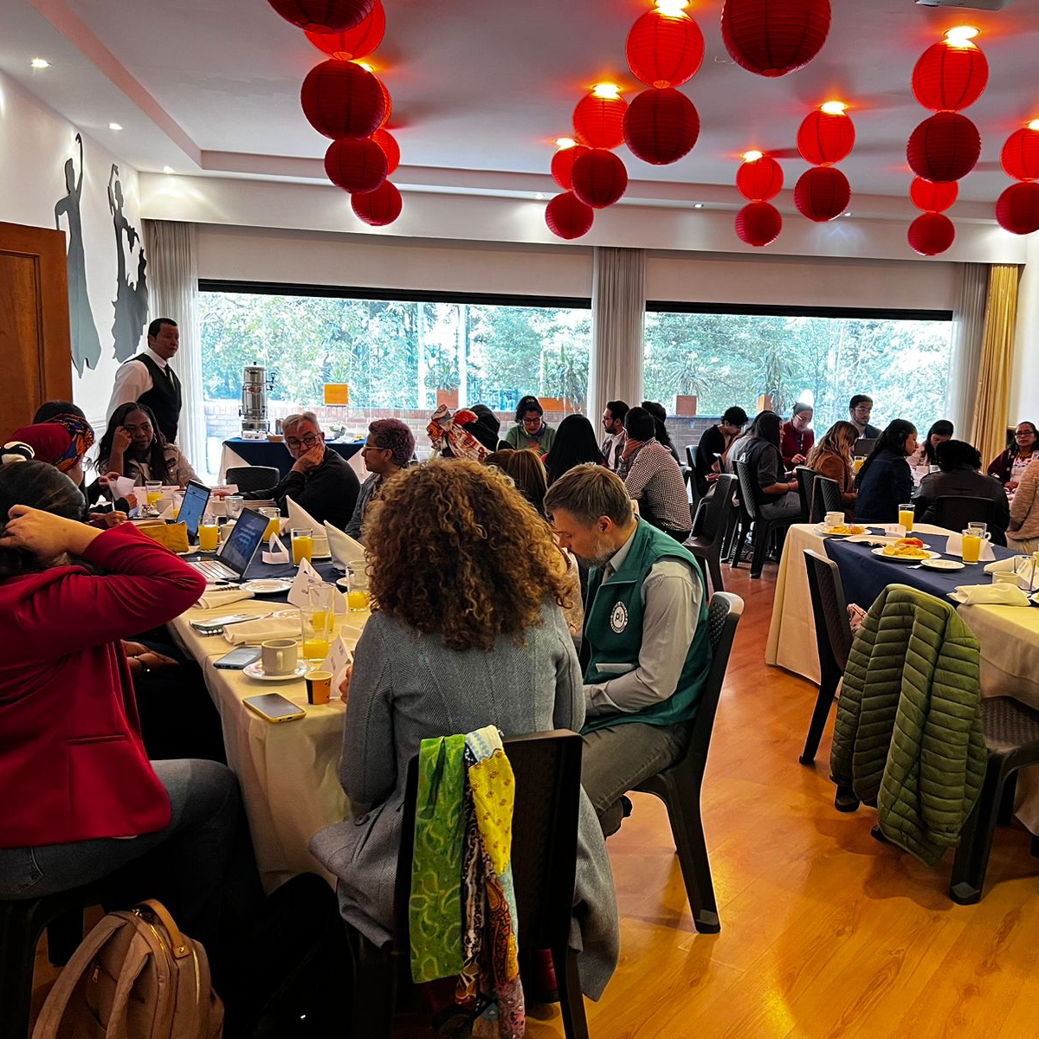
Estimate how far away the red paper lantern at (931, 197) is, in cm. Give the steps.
Endpoints: (909, 195), (958, 195)
Real size: about 35.6 cm
Size in pixels = 958 - 909 = 49 px
Focal length: about 1000 px
Depth = focal length * real size / size in pixels = 1000 * 35.6 / 49 = 726.5 cm
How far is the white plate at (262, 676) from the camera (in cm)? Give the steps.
Endpoints: (241, 671), (307, 669)
Real size: about 15.7 cm
Size in pixels = sqrt((307 - 241)^2 + (671 - 669)^2) = 66 px
Depth = focal length * real size / size in pixels = 1000 * 15.7 / 66 = 237.9 cm
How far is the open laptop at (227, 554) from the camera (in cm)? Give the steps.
Endpoints: (204, 576), (270, 519)
Real size: about 31.6 cm
Size in pixels = sqrt((270 - 204)^2 + (576 - 519)^2) = 87 px
Depth = focal length * real size / size in pixels = 1000 * 31.6 / 87 = 363.2 cm
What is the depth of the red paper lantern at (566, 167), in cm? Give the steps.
Endpoints: (574, 142), (558, 185)
Real size: about 30.3 cm
Size in pixels = sqrt((574 - 558)^2 + (185 - 142)^2) = 46 px
Depth = focal length * real size / size in pixels = 1000 * 30.3 / 46 = 658.7 cm
